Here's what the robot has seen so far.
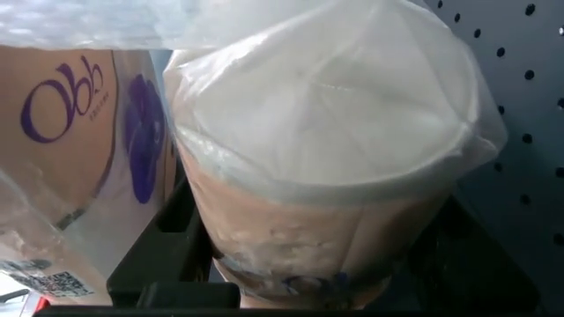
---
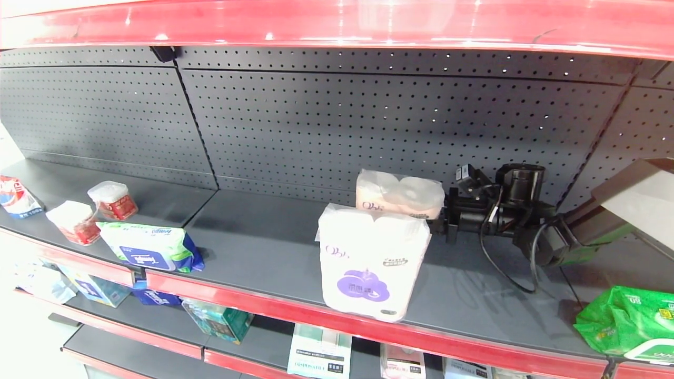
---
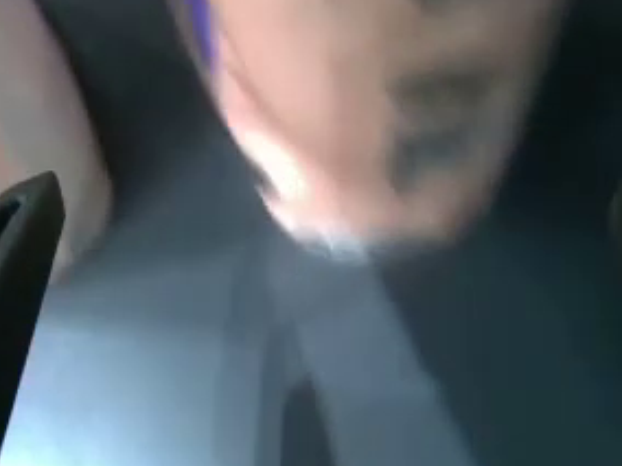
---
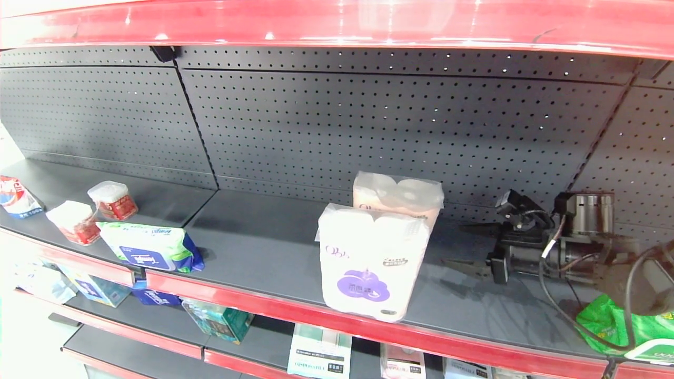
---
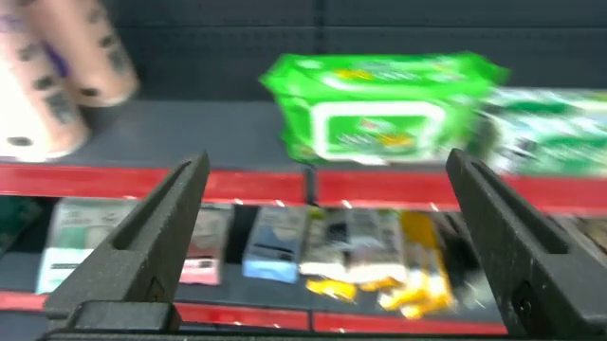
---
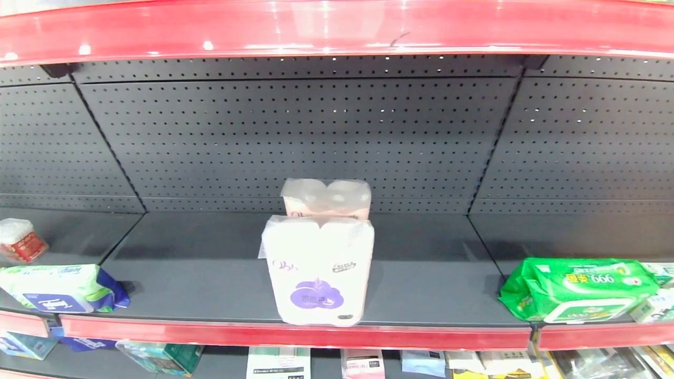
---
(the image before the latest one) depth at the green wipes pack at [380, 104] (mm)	282
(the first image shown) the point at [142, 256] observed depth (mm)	75
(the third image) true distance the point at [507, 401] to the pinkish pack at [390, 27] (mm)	114
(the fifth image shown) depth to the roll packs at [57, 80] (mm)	365
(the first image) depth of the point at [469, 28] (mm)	216
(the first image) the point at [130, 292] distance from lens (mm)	68
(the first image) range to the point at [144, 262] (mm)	74
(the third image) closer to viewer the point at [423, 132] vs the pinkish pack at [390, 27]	pinkish pack at [390, 27]
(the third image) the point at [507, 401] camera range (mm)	206
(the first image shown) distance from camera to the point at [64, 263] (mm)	135
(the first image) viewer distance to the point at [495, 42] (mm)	196
